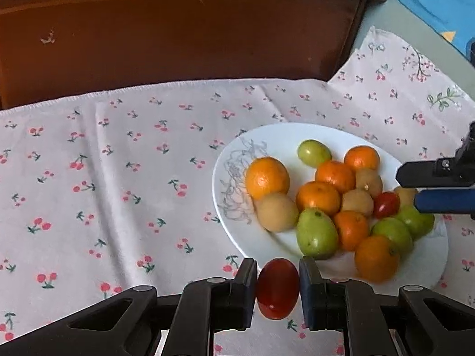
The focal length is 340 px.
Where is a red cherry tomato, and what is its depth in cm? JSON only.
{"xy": [277, 289], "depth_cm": 13.2}
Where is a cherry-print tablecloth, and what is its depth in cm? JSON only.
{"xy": [54, 188], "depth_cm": 21.2}
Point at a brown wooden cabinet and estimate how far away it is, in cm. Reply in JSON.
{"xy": [172, 21], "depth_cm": 29.5}
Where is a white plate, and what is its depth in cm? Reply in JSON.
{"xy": [231, 161], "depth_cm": 26.5}
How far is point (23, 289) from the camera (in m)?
0.152
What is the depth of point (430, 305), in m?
0.085
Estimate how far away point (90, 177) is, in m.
0.230
